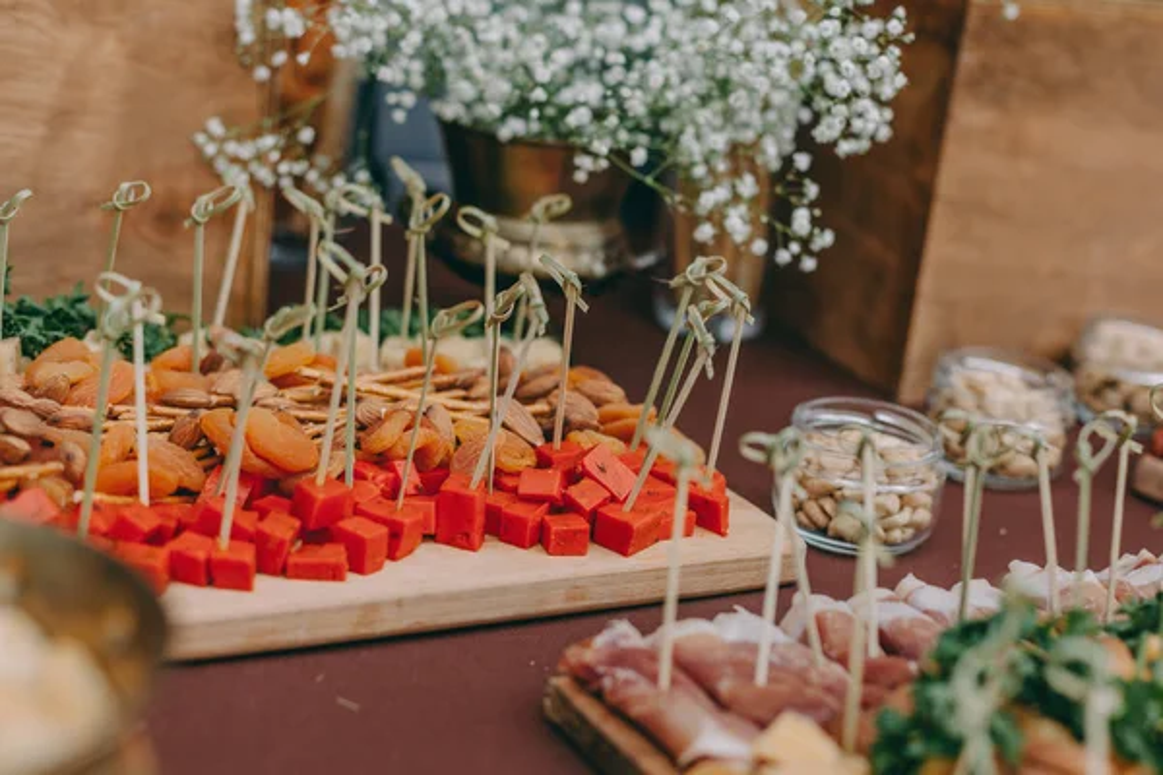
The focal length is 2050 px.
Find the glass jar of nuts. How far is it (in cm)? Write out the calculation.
Location: (844, 473)
Edges: (822, 400), (910, 549)
Span in pixels = √((910 - 822)² + (549 - 400)²) = 173 px
Physical span ≈ 7.6 cm
Distance = focal length × physical span / span in pixels = 2050 × 7.6 / 173 = 90.1 cm
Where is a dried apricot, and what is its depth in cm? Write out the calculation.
Location: (223, 436)
Edges: (202, 415), (280, 477)
Span in pixels = √((280 - 202)² + (477 - 415)²) = 100 px
Physical span ≈ 4.0 cm
Distance = focal length × physical span / span in pixels = 2050 × 4.0 / 100 = 82.0 cm
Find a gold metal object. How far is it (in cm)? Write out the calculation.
Location: (518, 194)
Edges: (448, 161), (628, 248)
Span in pixels = √((628 - 448)² + (248 - 161)²) = 200 px
Physical span ≈ 10.4 cm
Distance = focal length × physical span / span in pixels = 2050 × 10.4 / 200 = 106.6 cm
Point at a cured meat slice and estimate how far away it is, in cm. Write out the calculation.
Location: (656, 706)
Edges: (572, 646), (749, 758)
Span in pixels = √((749 - 572)² + (758 - 646)²) = 209 px
Physical span ≈ 7.2 cm
Distance = focal length × physical span / span in pixels = 2050 × 7.2 / 209 = 70.6 cm
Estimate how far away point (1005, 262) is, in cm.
110.6
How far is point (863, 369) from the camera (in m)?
1.15
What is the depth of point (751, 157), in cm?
111.3
